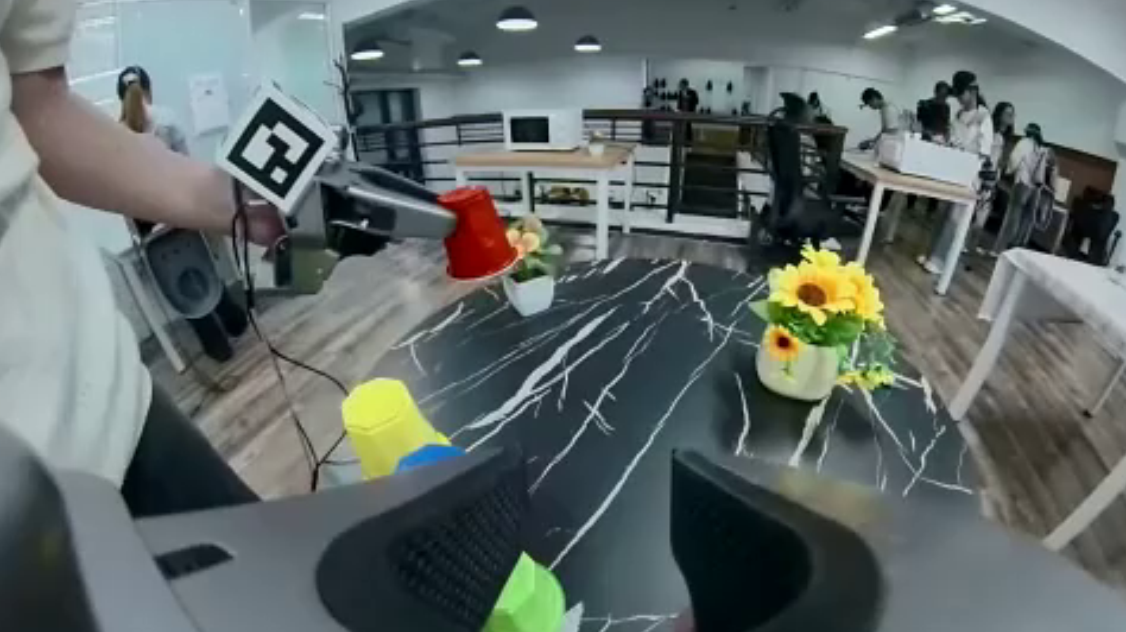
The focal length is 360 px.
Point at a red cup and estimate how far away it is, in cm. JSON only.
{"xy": [481, 250], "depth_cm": 32.8}
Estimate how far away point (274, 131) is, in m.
0.18
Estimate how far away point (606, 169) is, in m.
1.97
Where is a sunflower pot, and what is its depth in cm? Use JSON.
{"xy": [804, 378], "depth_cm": 39.1}
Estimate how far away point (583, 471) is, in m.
0.34
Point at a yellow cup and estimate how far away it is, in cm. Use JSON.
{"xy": [386, 424], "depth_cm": 20.3}
